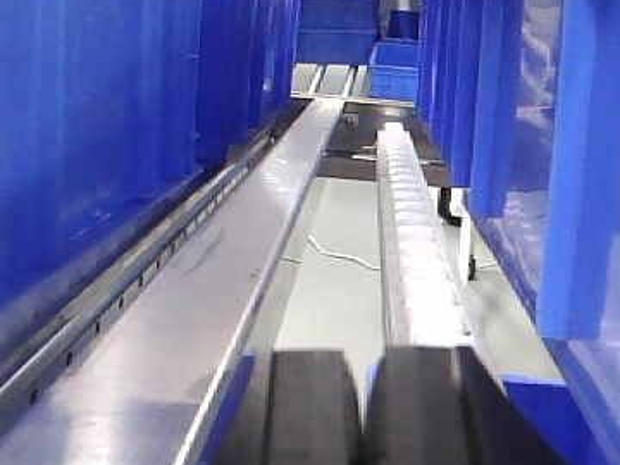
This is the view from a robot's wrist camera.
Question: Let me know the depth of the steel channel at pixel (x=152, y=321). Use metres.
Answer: Around 0.330 m

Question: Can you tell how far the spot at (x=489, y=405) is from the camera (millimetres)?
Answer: Around 94 mm

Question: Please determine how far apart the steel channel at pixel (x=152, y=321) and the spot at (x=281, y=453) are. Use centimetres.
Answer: Around 24.8 cm

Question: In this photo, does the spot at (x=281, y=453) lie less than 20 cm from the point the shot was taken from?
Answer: Yes

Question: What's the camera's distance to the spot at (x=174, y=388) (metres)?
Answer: Around 0.261 m

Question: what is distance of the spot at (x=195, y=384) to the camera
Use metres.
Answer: Around 0.264 m

